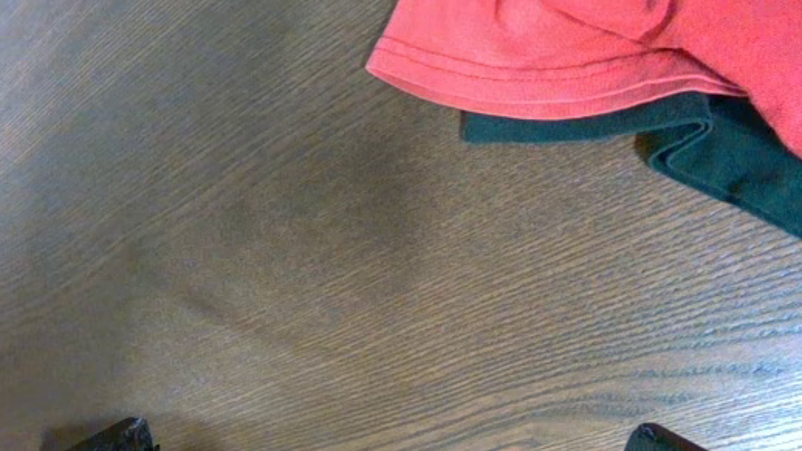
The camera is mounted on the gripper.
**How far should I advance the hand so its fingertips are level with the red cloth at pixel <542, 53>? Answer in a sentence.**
Moving straight along its axis, the tool tip reaches the level of the red cloth at pixel <542, 53> after 15.4 cm.

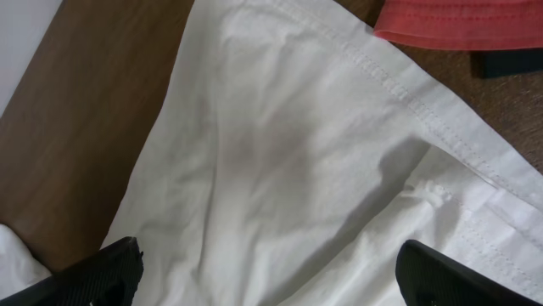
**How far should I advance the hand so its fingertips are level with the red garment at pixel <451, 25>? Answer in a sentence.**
Moving straight along its axis, the tool tip reaches the level of the red garment at pixel <451, 25> after 7.9 cm.

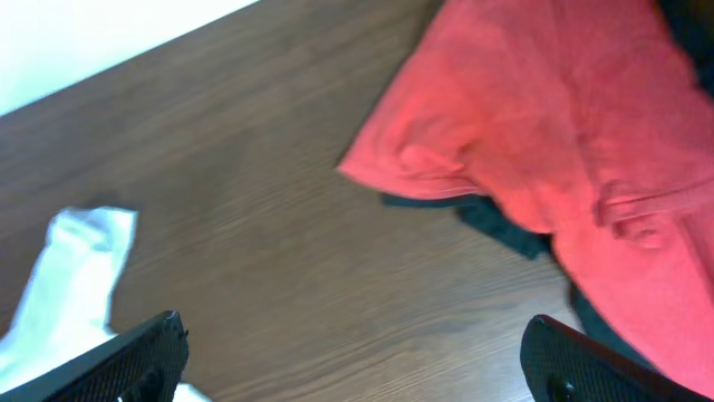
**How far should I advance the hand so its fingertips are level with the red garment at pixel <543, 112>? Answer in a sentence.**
Moving straight along its axis, the tool tip reaches the level of the red garment at pixel <543, 112> after 28.7 cm.

